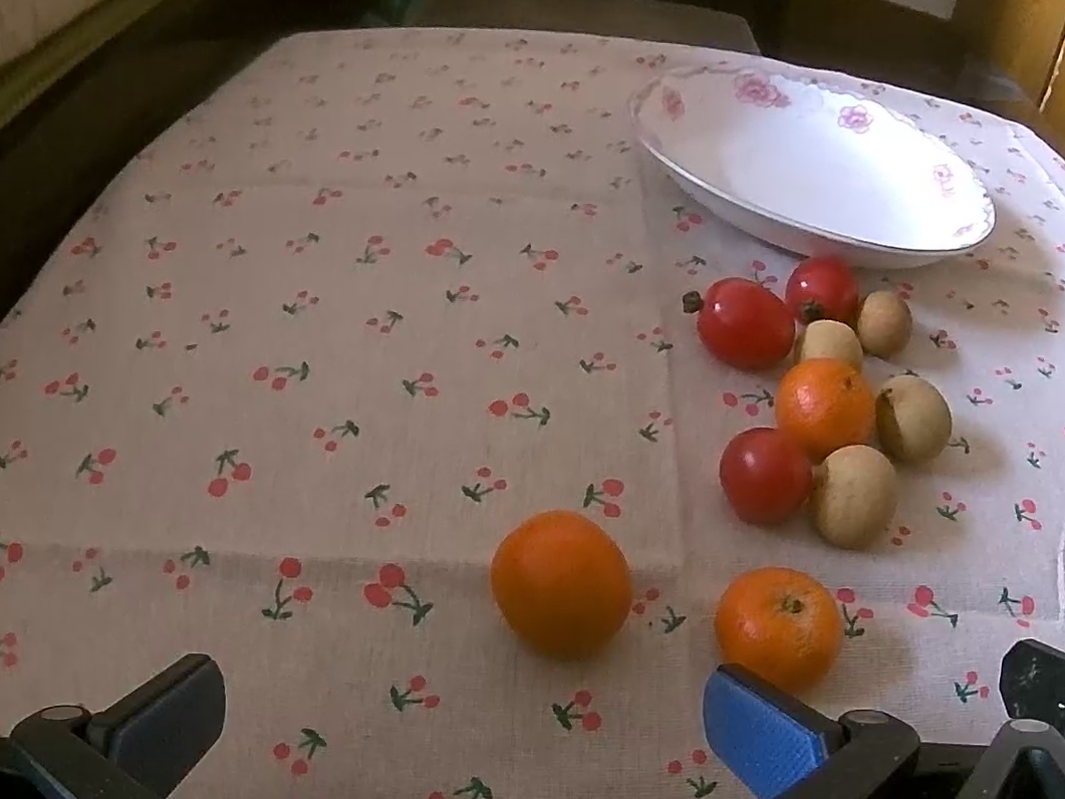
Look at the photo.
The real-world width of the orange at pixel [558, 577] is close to 35mm.
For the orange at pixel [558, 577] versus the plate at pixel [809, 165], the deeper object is the plate.
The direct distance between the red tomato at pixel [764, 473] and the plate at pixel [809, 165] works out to 230mm.
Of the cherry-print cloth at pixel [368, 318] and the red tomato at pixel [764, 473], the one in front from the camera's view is the red tomato.
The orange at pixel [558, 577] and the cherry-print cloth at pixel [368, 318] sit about 134mm from each other.
